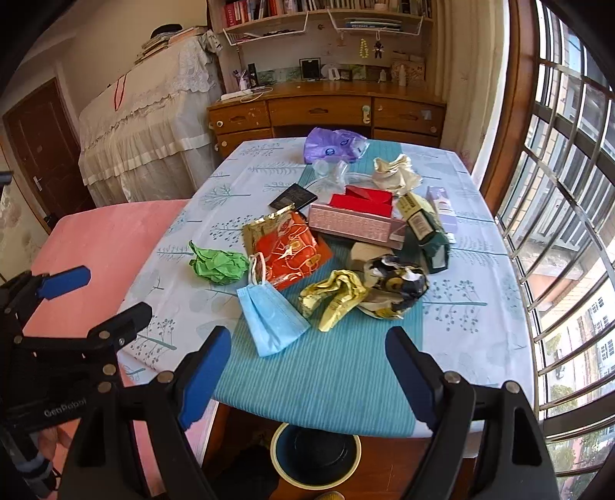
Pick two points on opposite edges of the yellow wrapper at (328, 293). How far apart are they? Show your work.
Physical size ≈ 4.8 cm
Endpoints: (318, 282), (346, 313)
Size in pixels = √((346 − 318)² + (313 − 282)²) = 42 px
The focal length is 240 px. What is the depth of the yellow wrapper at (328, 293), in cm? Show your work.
Distance from the camera = focal length × physical size / size in pixels = 240 × 4.8 / 42 = 27.4 cm
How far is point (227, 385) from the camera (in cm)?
23.5
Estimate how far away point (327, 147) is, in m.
0.504
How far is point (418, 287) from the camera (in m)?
0.233
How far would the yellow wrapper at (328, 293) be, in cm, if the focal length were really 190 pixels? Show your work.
Distance from the camera = focal length × physical size / size in pixels = 190 × 4.8 / 42 = 21.7 cm
